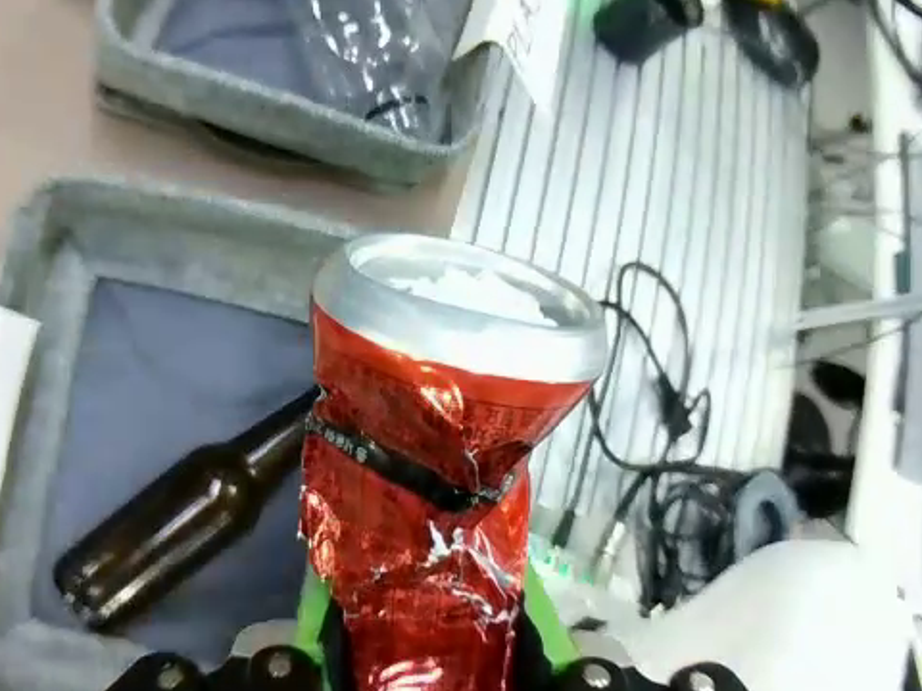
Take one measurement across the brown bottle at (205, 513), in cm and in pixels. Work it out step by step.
True size ≈ 5.3 cm
Edge pixels: (169, 467), (230, 544)
Apparent size = √((230 - 169)² + (544 - 467)²) = 98 px
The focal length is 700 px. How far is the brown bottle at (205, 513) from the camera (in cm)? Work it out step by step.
Depth = focal length · true size / apparent size = 700 · 5.3 / 98 = 37.9 cm
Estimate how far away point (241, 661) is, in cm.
11.3
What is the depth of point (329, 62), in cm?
42.2
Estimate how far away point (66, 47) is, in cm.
37.7
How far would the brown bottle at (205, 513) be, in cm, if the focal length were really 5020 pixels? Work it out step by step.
Depth = focal length · true size / apparent size = 5020 · 5.3 / 98 = 271.5 cm
